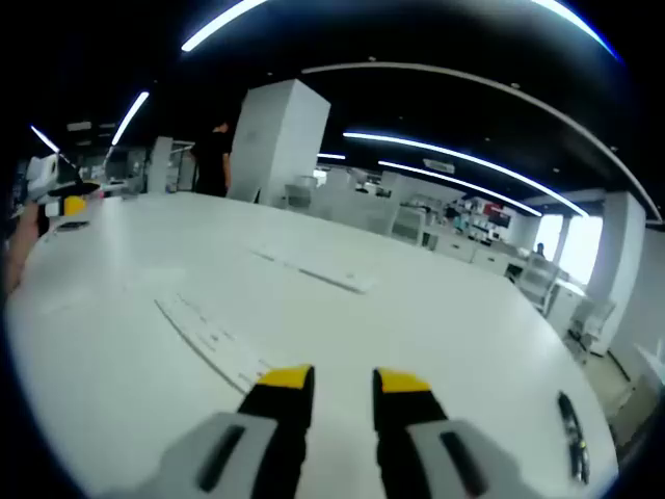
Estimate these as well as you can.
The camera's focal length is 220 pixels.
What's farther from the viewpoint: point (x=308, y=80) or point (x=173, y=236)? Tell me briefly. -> Point (x=308, y=80) lies farther out.
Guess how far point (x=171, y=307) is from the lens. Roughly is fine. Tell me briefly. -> I'd say 18cm.
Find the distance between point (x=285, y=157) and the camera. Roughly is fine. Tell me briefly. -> About 267cm.
